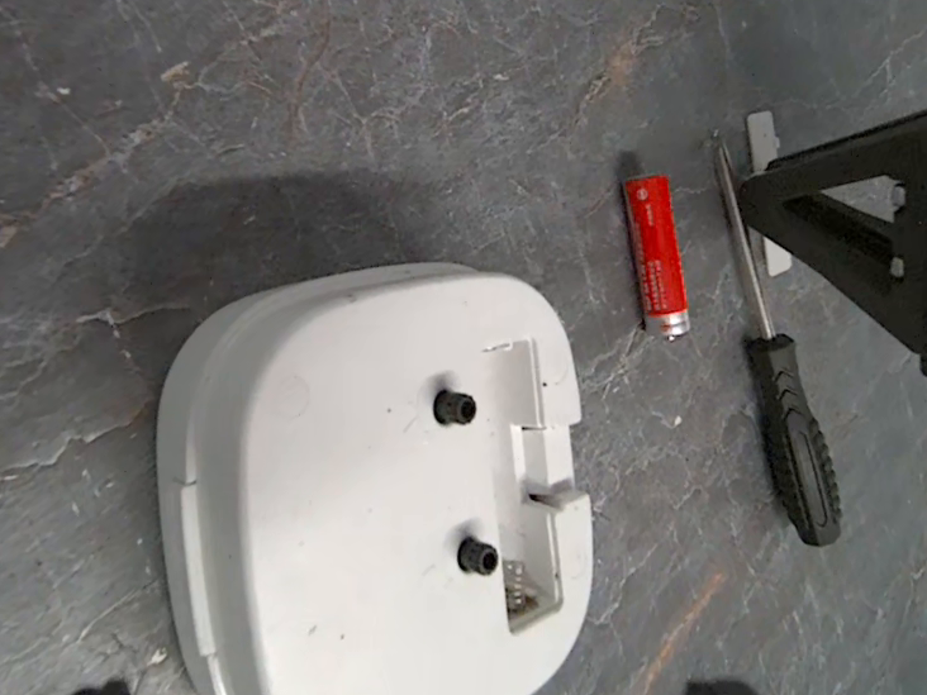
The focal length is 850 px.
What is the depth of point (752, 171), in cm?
31.6
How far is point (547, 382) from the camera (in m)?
0.190
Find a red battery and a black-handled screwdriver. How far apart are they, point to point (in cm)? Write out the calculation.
Red battery: pixel (649, 190), depth ≈ 26.2 cm
Black-handled screwdriver: pixel (792, 432), depth ≈ 30.4 cm
Difference across the image ≈ 10.0 cm
Depth difference = 30.4 - 26.2 = 4.2 cm
Straight-line distance = √(difference across the image² + depth difference²) = √(10.0² + 4.2²) = 10.8 cm
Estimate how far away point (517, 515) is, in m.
0.188
